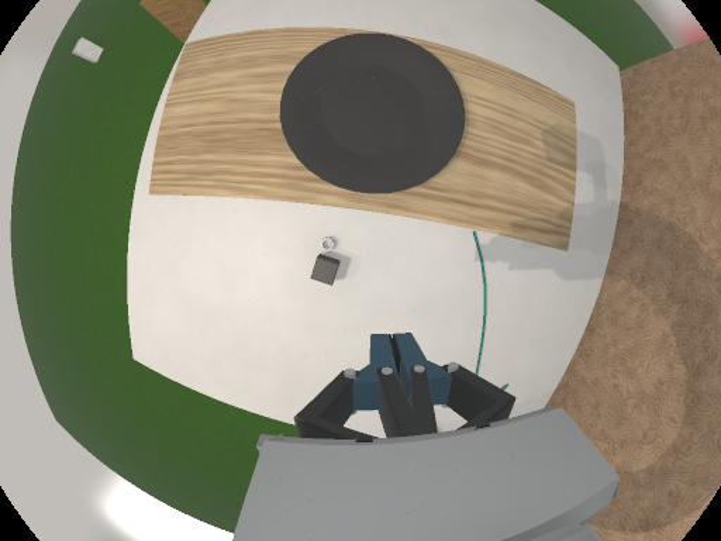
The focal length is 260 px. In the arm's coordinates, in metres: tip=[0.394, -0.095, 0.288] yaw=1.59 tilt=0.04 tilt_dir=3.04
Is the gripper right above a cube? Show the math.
Cube: pixel (325, 269)
Spot straight below the gripper: (370, 272)
Error right in the image ≈ -0.053 m
Error up in the image ≈ 0.010 m
Image right, in the arm's axes = (cos(yaw), sin(yaw)) = (cos(1.59), sin(1.59)) = (-0.019, 1.000)
Image up, in the arm's axes = (-sin(yaw), cos(yaw)) = (-1.000, -0.019)
Move = error right × image right + error up × image up = -0.053 × (-0.019, 1.000) + 0.010 × (-1.000, -0.019) = (-0.009, -0.053) m
Goal = tip + move = (0.394, -0.095) + (-0.009, -0.053) = (0.385, -0.148) m
Distance to move = √((-0.009)² + (-0.053)²) = 0.054 m
Lined up (within 0.02 m)? 0.054 ≥ 0.02, so no
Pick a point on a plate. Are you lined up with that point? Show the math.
Plate: pixel (372, 113)
Spot straight below the gripper: (370, 272)
Error right in the image ≈ 0.005 m
Error up in the image ≈ 0.201 m
Image right, in the arm's axes = (cos(yaw), sin(yaw)) = (cos(1.59), sin(1.59)) = (-0.019, 1.000)
Image up, in the arm's axes = (-sin(yaw), cos(yaw)) = (-1.000, -0.019)
Move = error right × image right + error up × image up = 0.005 × (-0.019, 1.000) + 0.201 × (-1.000, -0.019) = (-0.201, 0.001) m
Goal = tip + move = (0.394, -0.095) + (-0.201, 0.001) = (0.193, -0.094) m
Distance to move = √((-0.201)² + 0.001²) = 0.201 m
Lined up (within 0.02 m)? 0.201 ≥ 0.02, so no
